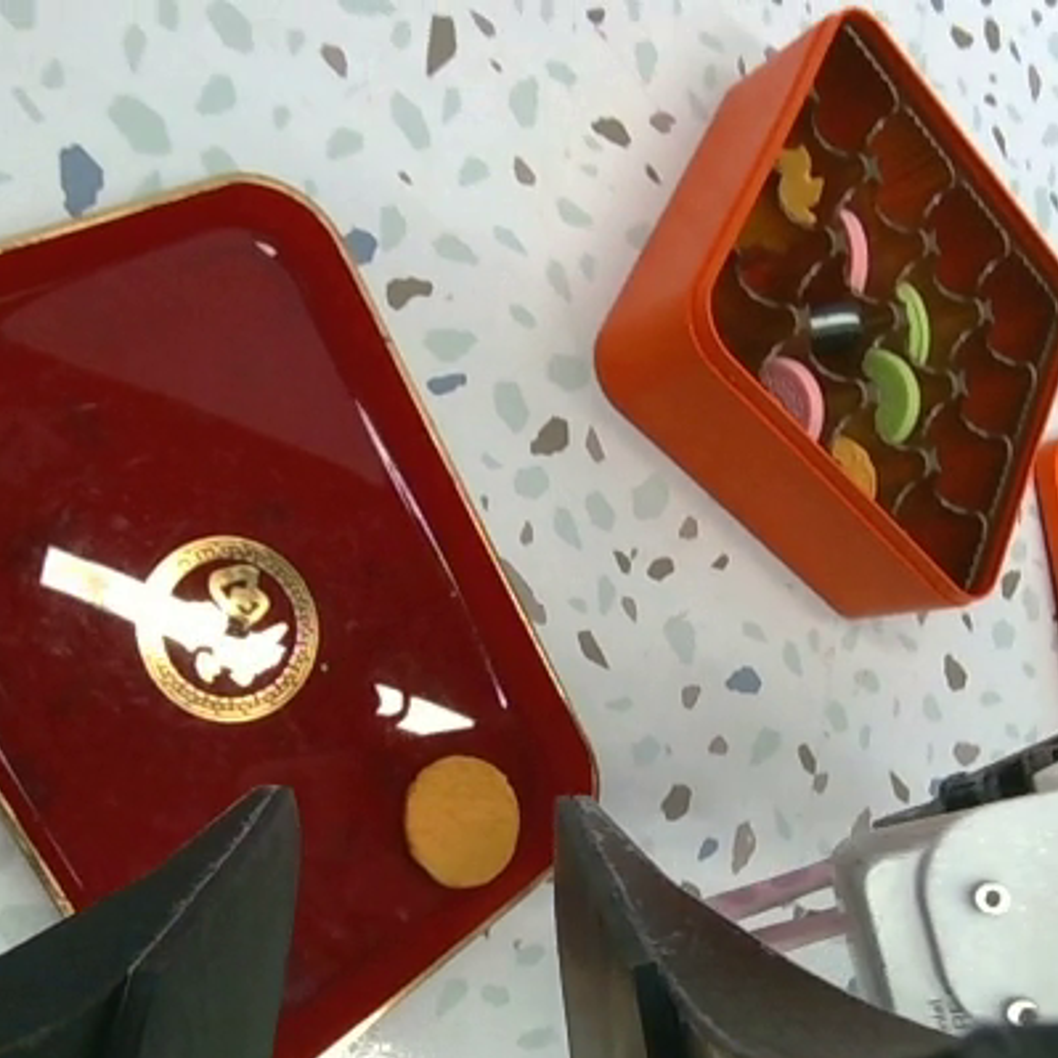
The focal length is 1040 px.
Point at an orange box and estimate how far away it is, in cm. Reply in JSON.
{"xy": [685, 338], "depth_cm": 35.4}
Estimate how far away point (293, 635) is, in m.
0.321
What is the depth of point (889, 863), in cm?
18.0
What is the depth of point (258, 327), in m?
0.324
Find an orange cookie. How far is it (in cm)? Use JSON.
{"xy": [460, 802], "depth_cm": 33.8}
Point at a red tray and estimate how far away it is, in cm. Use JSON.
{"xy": [83, 430], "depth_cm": 29.4}
